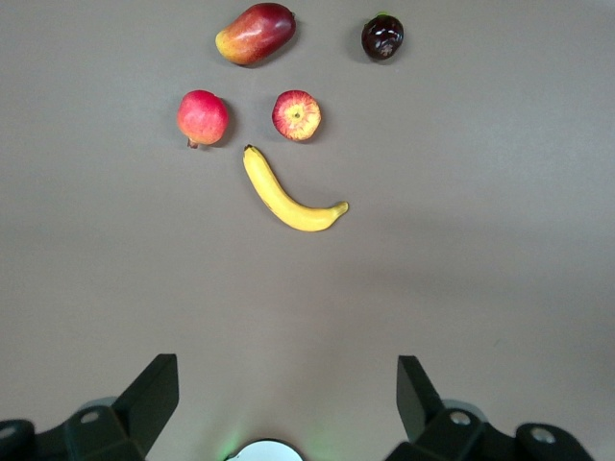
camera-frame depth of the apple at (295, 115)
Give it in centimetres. Estimated at 55cm.
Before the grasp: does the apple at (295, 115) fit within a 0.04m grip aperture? no
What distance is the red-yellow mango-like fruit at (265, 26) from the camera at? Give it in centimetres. Around 53cm.
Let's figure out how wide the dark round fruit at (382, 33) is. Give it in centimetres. About 6cm across.
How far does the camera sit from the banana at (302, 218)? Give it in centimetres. 60cm.
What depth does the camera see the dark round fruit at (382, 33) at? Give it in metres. Looks like 0.53m.
